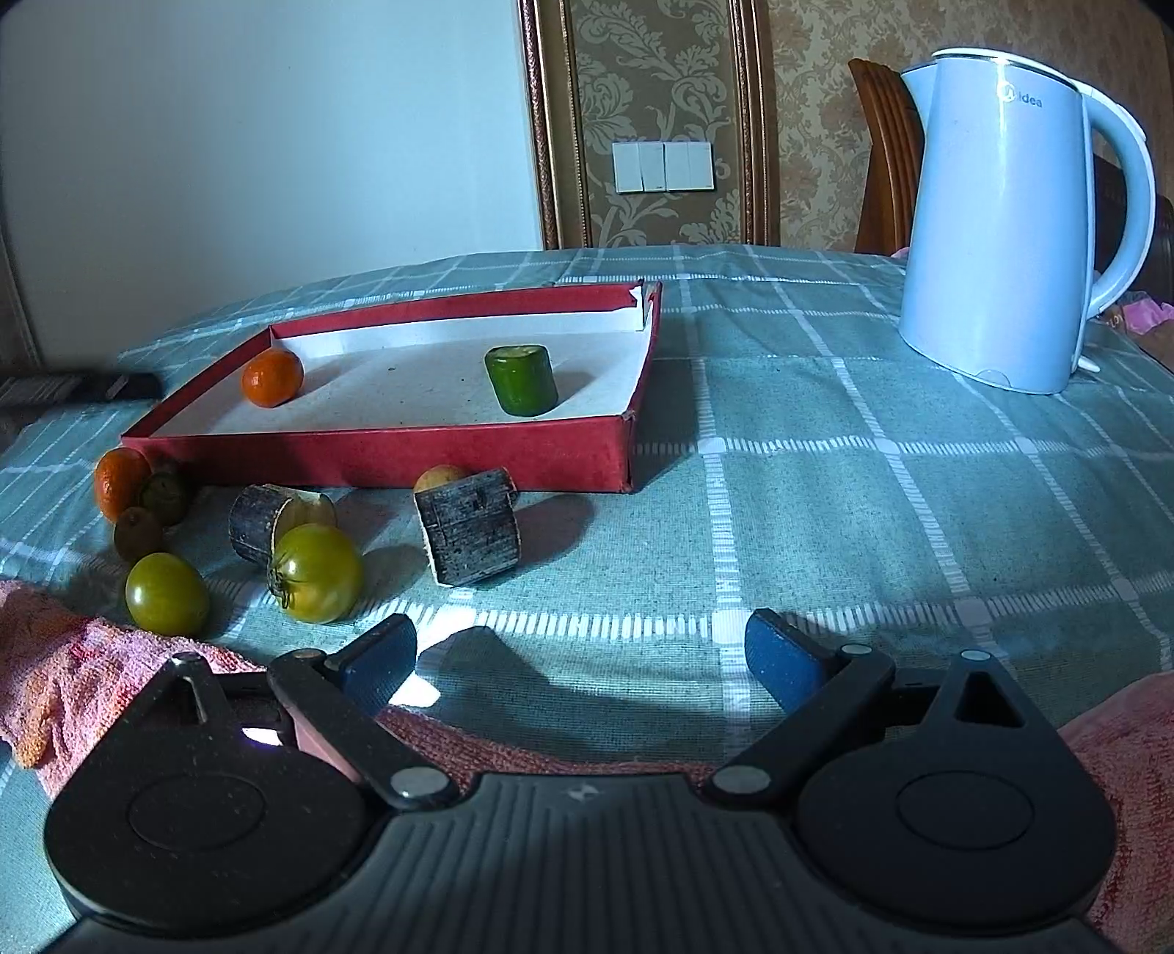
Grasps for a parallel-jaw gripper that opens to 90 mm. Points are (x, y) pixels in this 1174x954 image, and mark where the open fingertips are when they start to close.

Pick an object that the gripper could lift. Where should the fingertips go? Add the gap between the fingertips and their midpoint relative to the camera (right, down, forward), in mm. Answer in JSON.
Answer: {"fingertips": [[401, 589], [556, 520]], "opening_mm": 60, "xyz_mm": [-35, 22, 186]}

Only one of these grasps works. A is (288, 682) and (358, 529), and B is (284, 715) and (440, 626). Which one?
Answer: A

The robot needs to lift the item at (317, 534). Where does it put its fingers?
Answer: [[259, 633], [395, 559]]

